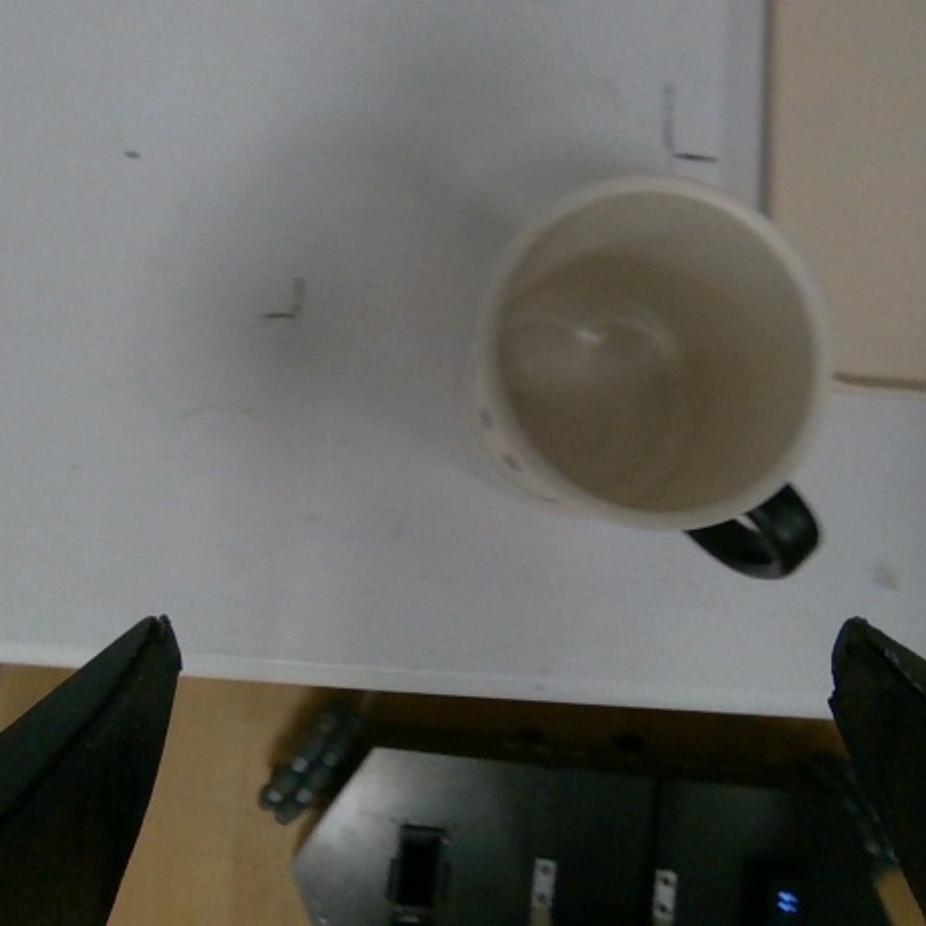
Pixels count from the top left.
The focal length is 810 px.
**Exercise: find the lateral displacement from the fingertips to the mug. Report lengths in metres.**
I need to move sideways to line up with the mug, and the move is 0.079 meters right.

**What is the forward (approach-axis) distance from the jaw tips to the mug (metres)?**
The forward distance from the fingertips along the approach axis to the mug is 0.200 meters.

